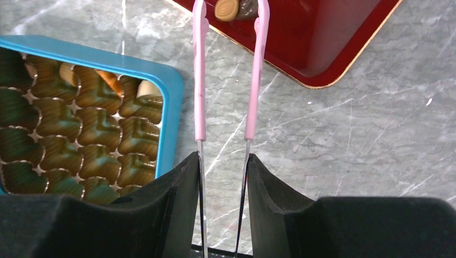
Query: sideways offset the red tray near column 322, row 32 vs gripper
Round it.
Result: Right: 4 inches
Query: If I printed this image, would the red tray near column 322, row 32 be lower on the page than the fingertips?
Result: No
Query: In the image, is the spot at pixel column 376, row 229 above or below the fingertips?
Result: Below
